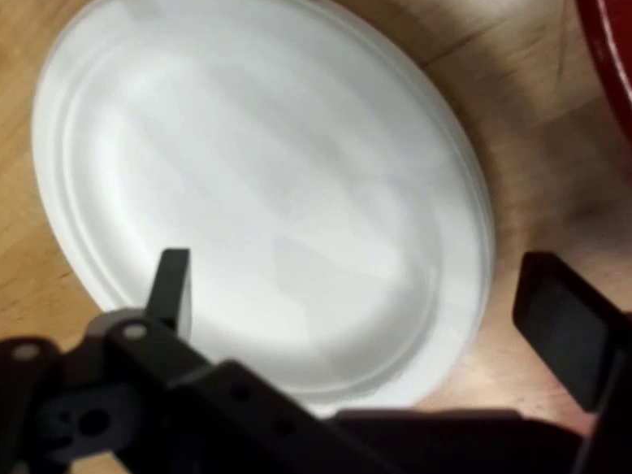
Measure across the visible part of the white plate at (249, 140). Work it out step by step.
Real size ≈ 14.2 cm
Edge pixels: (43, 71), (488, 285)
Size in the image = √((488 − 43)² + (285 − 71)²) = 494 px
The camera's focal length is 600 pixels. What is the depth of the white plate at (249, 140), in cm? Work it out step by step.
Distance = focal length × real size ÷ size in the image = 600 × 14.2 ÷ 494 = 17.2 cm
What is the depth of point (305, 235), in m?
0.18
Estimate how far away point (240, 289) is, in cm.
20.6
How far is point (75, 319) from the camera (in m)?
0.28
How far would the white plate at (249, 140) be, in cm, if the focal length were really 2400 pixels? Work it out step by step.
Distance = focal length × real size ÷ size in the image = 2400 × 14.2 ÷ 494 = 69.0 cm
